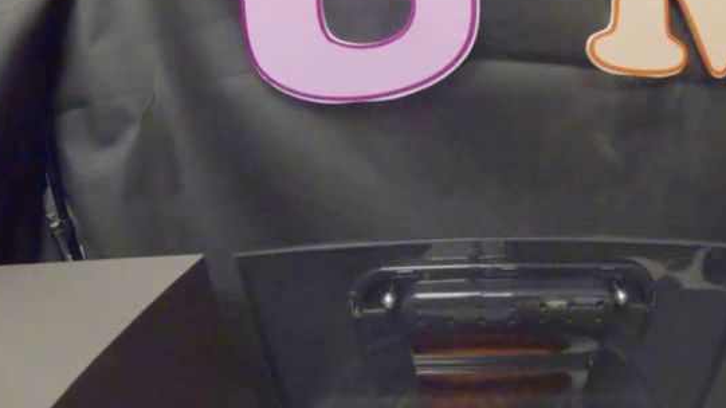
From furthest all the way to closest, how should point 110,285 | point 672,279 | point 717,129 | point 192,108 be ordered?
point 192,108
point 717,129
point 110,285
point 672,279

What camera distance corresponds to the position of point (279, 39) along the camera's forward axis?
47.2 cm

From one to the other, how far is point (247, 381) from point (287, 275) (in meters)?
0.12

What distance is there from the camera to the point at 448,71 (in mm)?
436

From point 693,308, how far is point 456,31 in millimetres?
365

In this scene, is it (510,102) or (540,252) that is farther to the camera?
(510,102)

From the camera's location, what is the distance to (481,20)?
0.41 metres

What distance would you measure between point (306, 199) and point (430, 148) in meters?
0.17

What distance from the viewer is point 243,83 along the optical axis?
51.3cm

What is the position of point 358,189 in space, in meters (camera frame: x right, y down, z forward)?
(-0.005, -0.019, 0.522)

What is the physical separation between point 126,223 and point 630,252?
655mm

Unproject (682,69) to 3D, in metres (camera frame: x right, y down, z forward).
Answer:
(0.315, -0.186, 0.357)

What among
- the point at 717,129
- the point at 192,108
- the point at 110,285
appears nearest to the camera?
the point at 110,285

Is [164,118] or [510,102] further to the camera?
[164,118]

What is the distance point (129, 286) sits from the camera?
0.28 meters

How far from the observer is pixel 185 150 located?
568 mm

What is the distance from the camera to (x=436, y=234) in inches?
20.30

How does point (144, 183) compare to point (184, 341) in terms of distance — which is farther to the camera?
point (144, 183)

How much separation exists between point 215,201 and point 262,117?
150mm

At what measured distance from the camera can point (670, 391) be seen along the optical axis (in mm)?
260

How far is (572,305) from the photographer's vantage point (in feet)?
0.85

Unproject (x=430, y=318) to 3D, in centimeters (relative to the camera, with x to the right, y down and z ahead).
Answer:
(4.4, 8.9, 28.6)

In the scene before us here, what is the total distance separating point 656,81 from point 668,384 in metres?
0.35
